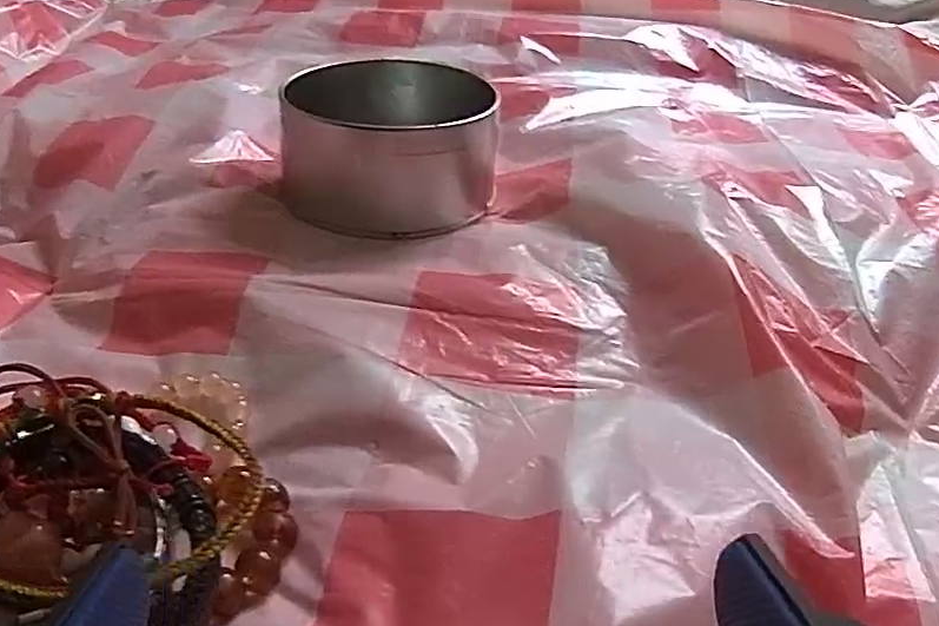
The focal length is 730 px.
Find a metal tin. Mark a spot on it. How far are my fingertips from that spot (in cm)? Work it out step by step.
Where the fingertips would meet: pixel (436, 551), depth ≈ 12.9 cm
Metal tin: pixel (390, 147), depth ≈ 27.3 cm
Ahead = object depth - fingertip depth = 27.3 - 12.9 = 14.4 cm
Right of the fingertips ≈ -1.6 cm
Down from the fingertips ≈ -11.5 cm
Distance = sqrt(ahead^2 + right^2 + down^2) = sqrt(14.4^2 + (-1.6)^2 + (-11.5)^2) = 18.5 cm
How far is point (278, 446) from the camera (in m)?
0.207
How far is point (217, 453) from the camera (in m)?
0.204
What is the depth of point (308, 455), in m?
0.204
